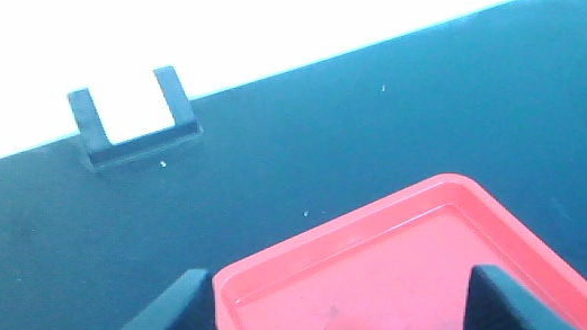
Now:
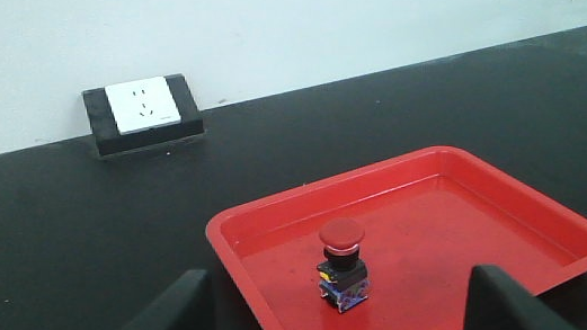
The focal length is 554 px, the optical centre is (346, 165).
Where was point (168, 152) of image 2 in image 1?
[162, 162]
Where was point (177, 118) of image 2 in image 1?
[169, 121]
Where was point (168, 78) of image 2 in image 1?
[157, 72]
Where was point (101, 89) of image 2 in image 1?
[86, 91]
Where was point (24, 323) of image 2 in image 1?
out of view
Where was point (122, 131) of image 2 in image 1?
[112, 141]
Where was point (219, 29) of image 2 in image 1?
[209, 14]
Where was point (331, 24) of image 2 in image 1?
out of view
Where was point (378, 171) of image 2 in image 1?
[382, 210]
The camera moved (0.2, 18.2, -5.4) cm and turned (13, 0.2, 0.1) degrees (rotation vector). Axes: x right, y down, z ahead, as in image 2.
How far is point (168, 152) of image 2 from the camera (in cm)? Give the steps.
Match in image 1: (162, 162)
Lens distortion: small
Corrected for the turn = (162, 162) rotated by (-13, -0.2, -0.1) degrees = (155, 290)
Parallax in y = 290 - 152 = 138 px
Pixels from centre = 290 - 165 = 125 px
Depth = (focal length · move down - pixels from centre · move ahead) / parallax = (554 · 18.2 - 125 · (-5.4)) / 138 = (10082.8 - (-675)) / 138 = 10757.8 / 138 = 78.0 cm
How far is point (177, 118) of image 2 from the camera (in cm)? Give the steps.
Match in image 1: (169, 121)
Lens distortion: small
Corrected for the turn = (169, 121) rotated by (-13, -0.2, -0.1) degrees = (165, 248)
Parallax in y = 248 - 118 = 130 px
Pixels from centre = 248 - 165 = 83 px
Depth = (focal length · move down - pixels from centre · move ahead) / parallax = (554 · 18.2 - 83 · (-5.4)) / 130 = (10082.8 - (-448.2)) / 130 = 10531 / 130 = 81.0 cm
